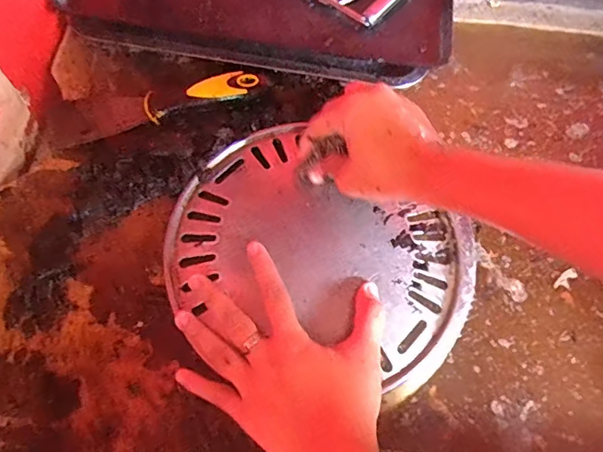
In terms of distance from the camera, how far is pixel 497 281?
49.5cm

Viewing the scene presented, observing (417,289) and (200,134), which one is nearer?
(417,289)

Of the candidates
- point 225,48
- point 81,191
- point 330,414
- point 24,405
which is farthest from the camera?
point 225,48

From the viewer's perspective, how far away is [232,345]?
1.179 feet

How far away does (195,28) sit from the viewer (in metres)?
0.475

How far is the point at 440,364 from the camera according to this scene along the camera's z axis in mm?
468

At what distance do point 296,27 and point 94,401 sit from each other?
14.63 inches

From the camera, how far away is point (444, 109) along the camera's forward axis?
57.1 centimetres

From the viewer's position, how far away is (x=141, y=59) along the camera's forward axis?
0.475 m

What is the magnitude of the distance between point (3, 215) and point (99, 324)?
5.15 inches

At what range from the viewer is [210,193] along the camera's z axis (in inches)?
16.49

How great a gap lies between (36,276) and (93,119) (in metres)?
0.149

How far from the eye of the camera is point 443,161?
1.089 ft

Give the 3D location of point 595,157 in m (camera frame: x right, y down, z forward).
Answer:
(0.323, -0.076, 0.548)

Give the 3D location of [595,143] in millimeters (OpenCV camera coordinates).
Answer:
(325, -91, 551)

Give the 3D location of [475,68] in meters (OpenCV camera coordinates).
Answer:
(0.210, -0.191, 0.604)

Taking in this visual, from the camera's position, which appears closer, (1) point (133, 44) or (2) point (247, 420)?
(2) point (247, 420)

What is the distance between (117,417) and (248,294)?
0.421 feet

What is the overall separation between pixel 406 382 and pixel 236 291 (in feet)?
0.646

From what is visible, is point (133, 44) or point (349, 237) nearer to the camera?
point (349, 237)

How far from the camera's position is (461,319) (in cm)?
48.1

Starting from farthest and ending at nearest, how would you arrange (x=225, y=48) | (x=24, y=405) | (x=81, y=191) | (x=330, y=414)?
(x=225, y=48) > (x=81, y=191) > (x=24, y=405) > (x=330, y=414)

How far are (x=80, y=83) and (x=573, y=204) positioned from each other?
423 mm
